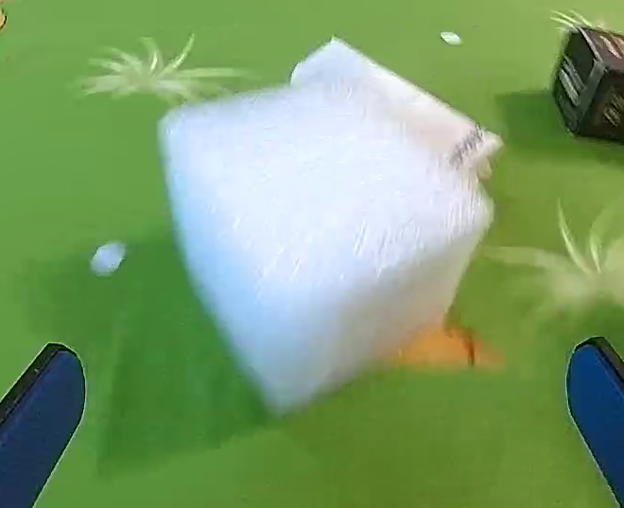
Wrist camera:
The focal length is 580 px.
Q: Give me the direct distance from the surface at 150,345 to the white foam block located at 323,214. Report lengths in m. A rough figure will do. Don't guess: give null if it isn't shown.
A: 0.07
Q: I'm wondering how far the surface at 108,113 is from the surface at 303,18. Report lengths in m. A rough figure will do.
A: 0.12
